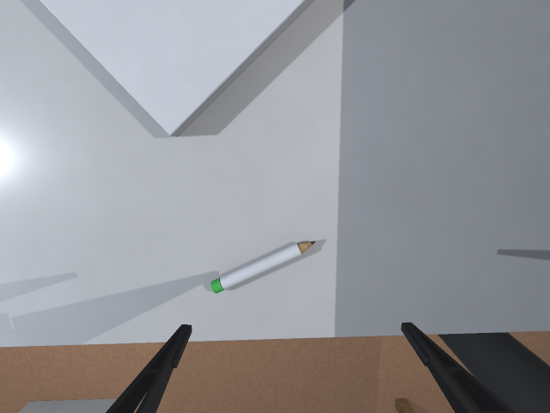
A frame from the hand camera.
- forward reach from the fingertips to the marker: 119mm
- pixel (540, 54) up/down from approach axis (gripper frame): 158mm up
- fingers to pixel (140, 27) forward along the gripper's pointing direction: 112mm
